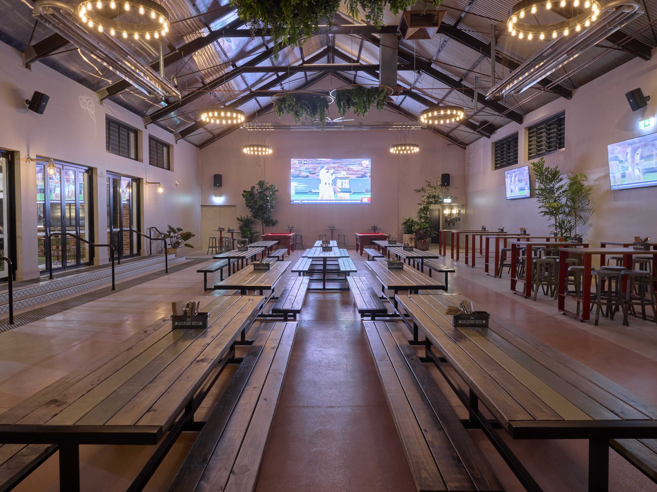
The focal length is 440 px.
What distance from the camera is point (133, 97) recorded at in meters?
11.2

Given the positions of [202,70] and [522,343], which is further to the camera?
[202,70]

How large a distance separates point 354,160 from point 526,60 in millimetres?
10164

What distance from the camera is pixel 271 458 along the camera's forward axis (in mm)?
2231

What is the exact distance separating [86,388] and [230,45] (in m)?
11.1

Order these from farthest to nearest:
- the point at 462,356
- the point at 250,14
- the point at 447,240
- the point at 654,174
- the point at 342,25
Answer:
the point at 447,240 → the point at 342,25 → the point at 654,174 → the point at 250,14 → the point at 462,356

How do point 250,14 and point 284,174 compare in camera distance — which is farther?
point 284,174

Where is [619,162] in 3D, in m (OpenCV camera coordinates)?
(5.36, -1.53, 8.06)

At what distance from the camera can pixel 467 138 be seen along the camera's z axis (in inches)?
651

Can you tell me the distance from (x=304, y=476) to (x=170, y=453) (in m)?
0.76

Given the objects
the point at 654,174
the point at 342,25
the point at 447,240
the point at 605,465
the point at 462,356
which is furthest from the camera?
the point at 447,240

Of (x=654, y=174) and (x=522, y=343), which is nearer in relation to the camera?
(x=522, y=343)

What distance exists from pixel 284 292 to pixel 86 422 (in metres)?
3.91

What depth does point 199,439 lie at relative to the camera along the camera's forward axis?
1798 millimetres

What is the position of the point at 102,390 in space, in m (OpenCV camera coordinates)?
(-0.90, 0.58, 1.73)

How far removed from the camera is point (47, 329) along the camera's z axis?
4.80m

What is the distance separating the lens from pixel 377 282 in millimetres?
7768

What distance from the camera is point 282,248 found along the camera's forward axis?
1472 centimetres

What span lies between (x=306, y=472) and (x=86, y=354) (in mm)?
2753

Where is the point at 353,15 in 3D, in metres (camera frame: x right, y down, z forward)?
(0.23, -2.11, 4.00)

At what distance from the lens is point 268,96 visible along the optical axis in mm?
14381

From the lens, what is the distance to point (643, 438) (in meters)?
1.44

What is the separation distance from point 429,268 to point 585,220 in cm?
351
